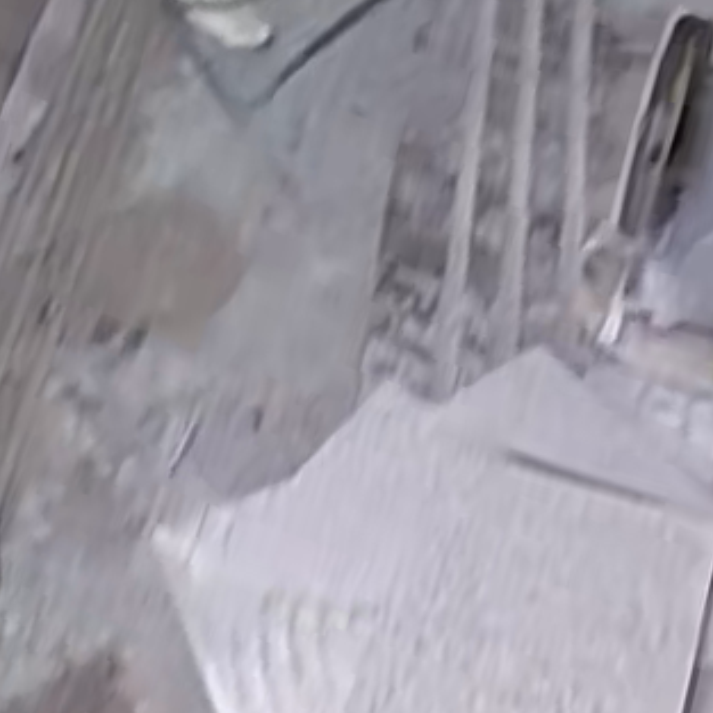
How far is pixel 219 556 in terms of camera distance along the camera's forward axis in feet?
2.070

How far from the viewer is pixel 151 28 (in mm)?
1116

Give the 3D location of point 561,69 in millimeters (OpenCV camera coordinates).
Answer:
(129, -181, 844)

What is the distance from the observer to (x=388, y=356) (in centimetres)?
70.6

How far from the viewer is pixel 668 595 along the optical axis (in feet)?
1.983

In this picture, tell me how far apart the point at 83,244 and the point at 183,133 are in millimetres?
141

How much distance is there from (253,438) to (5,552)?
0.589 ft

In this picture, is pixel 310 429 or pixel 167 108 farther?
pixel 167 108

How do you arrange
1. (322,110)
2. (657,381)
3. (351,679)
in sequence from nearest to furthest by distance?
(351,679), (657,381), (322,110)

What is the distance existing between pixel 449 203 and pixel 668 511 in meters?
0.231

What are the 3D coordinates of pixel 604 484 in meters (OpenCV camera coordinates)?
(0.116, 0.059, 0.643)

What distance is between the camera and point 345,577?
61.9 centimetres

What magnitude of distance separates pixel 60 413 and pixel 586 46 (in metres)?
0.428

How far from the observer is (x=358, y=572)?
61.9cm

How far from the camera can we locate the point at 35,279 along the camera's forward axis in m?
0.997

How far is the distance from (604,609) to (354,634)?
0.361 ft

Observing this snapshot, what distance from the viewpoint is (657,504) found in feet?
2.079

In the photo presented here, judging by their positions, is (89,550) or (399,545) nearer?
(399,545)

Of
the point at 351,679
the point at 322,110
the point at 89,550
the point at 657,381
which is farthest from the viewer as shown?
the point at 322,110

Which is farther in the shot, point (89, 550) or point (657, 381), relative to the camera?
point (89, 550)

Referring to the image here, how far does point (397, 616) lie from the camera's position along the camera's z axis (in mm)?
604

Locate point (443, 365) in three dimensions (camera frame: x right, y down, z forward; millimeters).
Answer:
(45, 4, 708)

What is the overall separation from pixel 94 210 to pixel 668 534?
1.883 feet
